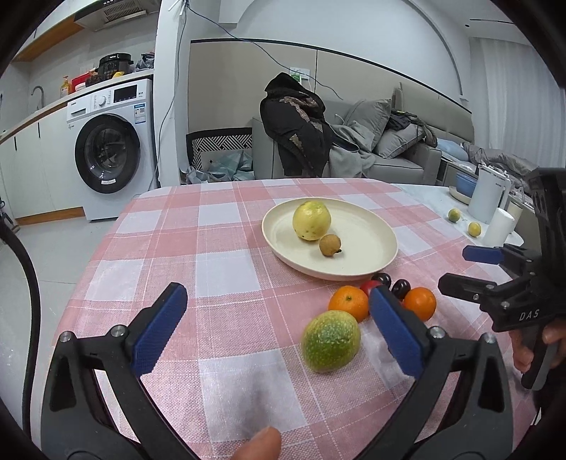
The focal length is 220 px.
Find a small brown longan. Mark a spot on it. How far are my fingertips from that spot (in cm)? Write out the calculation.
Where the fingertips would meet: pixel (277, 278), depth ≈ 13.1 cm
Small brown longan: pixel (329, 245), depth ≈ 27.6 cm
Forward = object depth - fingertip depth = 27.6 - 13.1 = 14.5 cm
Right of the fingertips ≈ 6.8 cm
Down from the fingertips ≈ -0.5 cm
Total distance = sqrt(forward^2 + right^2 + down^2) = sqrt(14.5^2 + 6.8^2 + (-0.5)^2) = 16.0 cm
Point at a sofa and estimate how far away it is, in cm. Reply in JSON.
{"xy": [396, 169], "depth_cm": 124.6}
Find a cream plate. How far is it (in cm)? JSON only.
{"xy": [368, 248], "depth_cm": 30.2}
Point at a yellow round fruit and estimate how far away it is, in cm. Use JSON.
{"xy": [311, 220], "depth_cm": 29.3}
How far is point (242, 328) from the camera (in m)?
0.190
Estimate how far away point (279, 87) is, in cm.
103.0
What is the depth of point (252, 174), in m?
1.657
